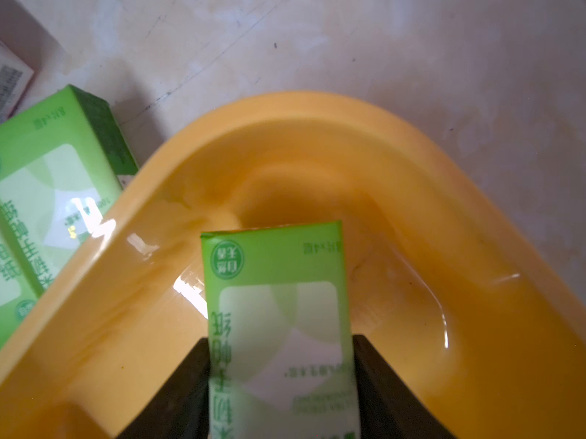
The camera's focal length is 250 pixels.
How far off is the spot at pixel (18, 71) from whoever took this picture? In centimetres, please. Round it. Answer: 11 cm
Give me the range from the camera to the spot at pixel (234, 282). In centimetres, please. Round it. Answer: 8 cm
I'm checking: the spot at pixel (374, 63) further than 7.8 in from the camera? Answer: no
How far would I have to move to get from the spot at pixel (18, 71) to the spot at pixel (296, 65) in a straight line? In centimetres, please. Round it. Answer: 13 cm
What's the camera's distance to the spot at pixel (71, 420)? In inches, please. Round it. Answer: 5 in
